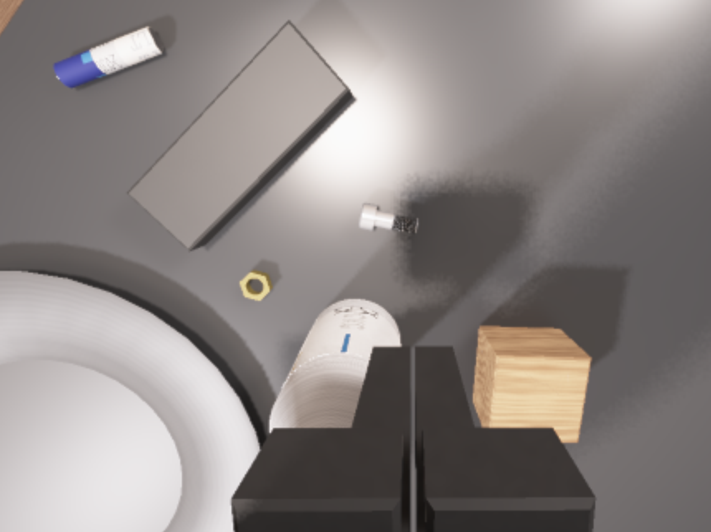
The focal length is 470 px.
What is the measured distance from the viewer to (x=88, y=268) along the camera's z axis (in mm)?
249

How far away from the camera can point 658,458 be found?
0.813 feet

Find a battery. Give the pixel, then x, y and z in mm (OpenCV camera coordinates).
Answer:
[108,58], at (-102, -86, 220)

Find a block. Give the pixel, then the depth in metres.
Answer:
[531,379], 0.199 metres

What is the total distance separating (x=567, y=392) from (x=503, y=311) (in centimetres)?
5.4

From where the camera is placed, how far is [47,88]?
0.23 meters

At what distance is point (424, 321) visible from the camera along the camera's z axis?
242 millimetres

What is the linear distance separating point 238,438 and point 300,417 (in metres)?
0.12

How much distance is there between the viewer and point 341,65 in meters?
0.22

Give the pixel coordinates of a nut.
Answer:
[255, 293]

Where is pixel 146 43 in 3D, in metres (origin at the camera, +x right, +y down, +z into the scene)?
(-0.086, -0.092, 0.217)

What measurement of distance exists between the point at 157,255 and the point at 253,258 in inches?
1.82

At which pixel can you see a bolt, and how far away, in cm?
(386, 220), 22.4 cm

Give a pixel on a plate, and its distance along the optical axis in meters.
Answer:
[52,427], 0.263 meters

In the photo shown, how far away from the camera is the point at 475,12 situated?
21.3 cm

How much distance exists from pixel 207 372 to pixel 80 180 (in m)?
0.11

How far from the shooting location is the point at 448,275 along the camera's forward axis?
236mm

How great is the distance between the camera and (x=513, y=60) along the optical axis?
0.22 metres

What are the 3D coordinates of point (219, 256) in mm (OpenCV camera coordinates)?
(-66, -3, 243)
